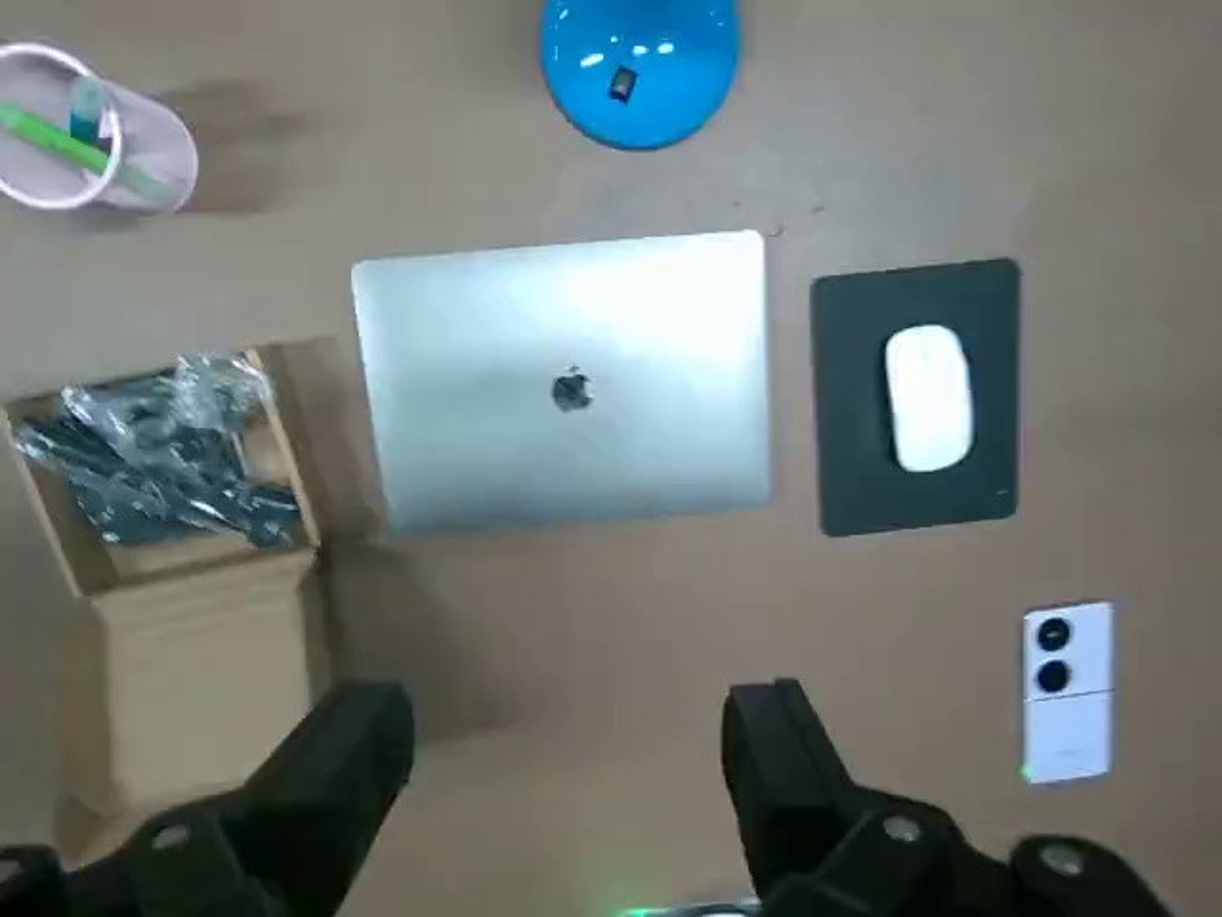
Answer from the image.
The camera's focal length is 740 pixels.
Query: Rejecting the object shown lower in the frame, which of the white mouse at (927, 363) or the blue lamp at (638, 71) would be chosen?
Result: The blue lamp
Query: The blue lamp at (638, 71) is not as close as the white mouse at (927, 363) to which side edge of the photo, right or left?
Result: Right
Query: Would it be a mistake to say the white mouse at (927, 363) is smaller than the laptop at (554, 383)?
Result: No
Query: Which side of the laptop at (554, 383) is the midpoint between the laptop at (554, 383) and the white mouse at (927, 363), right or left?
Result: Right
